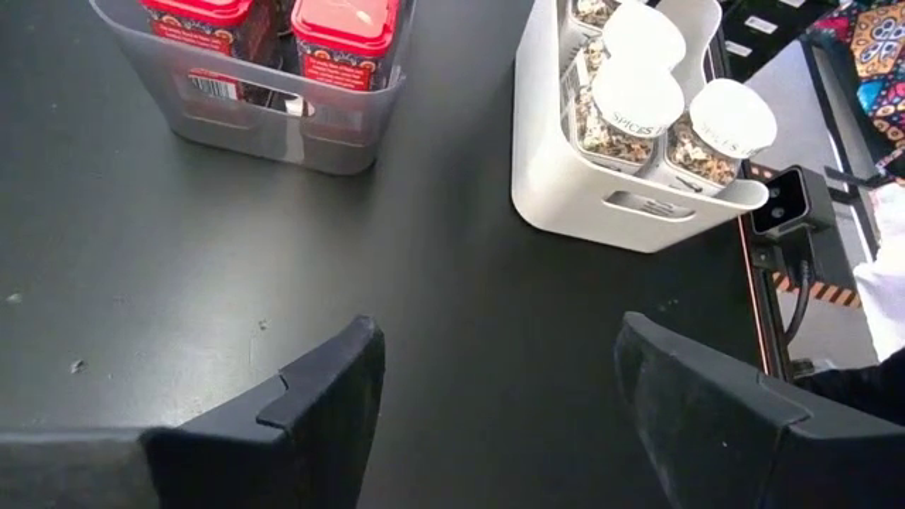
Camera-frame coordinates of the white-capped spice jar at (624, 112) (x right, y down, z forward), in inches?
=> [3.2, -2.8, 8.8]
